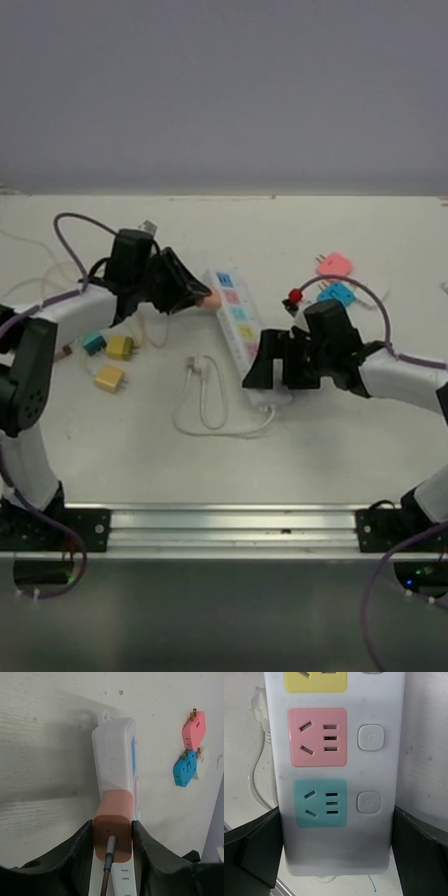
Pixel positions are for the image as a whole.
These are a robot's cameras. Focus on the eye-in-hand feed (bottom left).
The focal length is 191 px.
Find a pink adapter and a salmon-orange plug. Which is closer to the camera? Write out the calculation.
Pink adapter: at (194, 729), depth ~ 34.9 cm
Salmon-orange plug: at (113, 827), depth ~ 12.7 cm
Depths: 12.7 < 34.9
Closer: salmon-orange plug
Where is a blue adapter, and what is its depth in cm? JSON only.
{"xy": [184, 768], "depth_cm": 35.8}
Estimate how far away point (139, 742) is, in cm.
26.2
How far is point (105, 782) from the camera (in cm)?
16.4
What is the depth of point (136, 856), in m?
0.11
